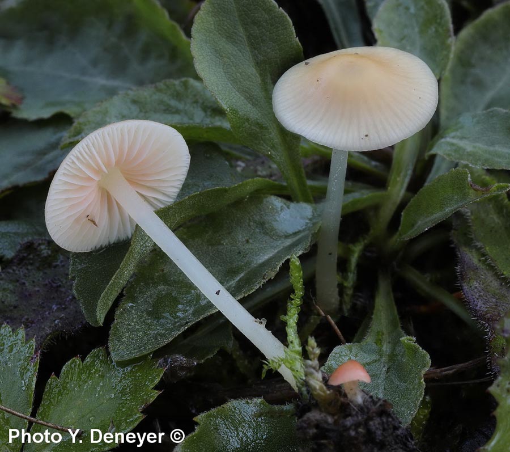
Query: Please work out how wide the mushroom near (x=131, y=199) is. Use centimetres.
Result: roughly 1.2 cm
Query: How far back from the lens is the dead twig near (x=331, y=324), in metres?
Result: roughly 0.068 m
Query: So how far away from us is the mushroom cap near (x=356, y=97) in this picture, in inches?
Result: roughly 2.4 in
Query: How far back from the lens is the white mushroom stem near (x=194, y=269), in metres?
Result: roughly 0.064 m
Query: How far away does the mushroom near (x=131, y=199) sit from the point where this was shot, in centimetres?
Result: roughly 6.4 cm
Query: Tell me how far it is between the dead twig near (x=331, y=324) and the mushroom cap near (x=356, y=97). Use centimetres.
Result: roughly 2.0 cm
